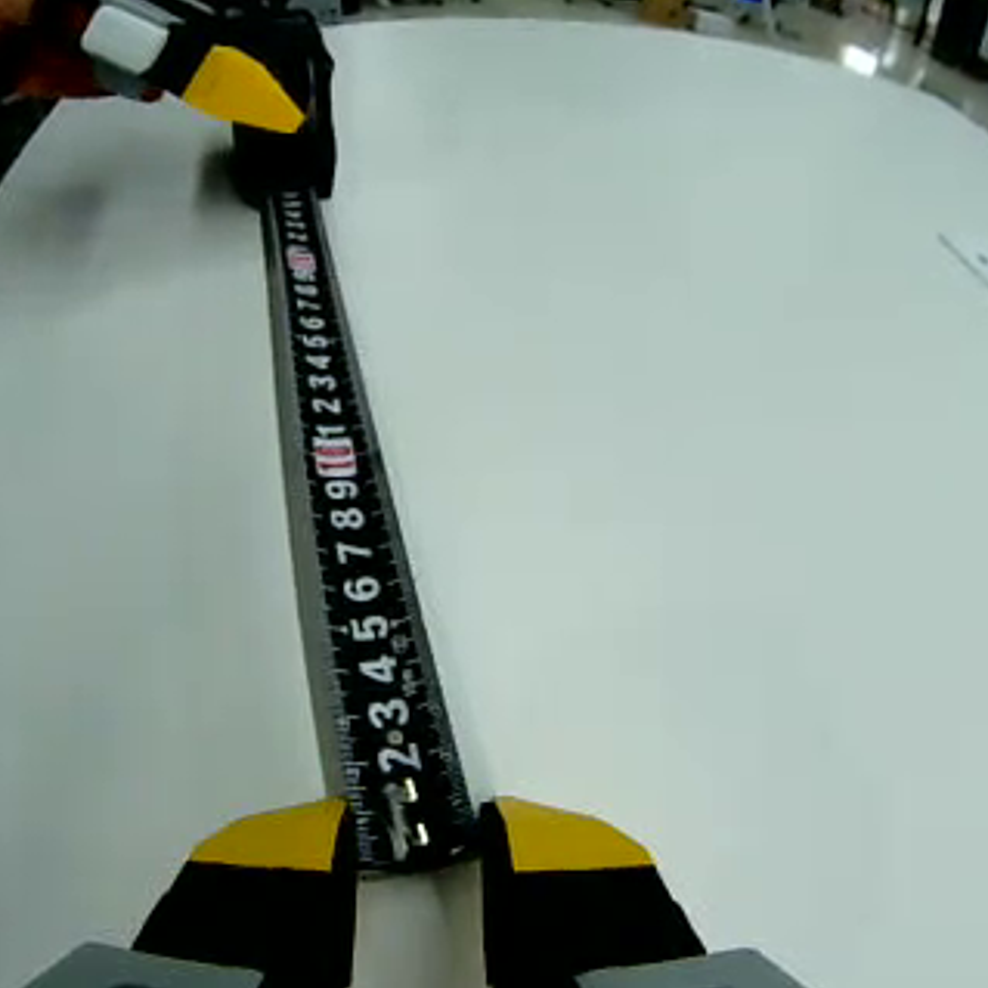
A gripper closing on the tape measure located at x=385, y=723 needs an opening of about 2.6cm.
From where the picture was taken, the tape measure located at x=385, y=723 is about 12.2cm away.
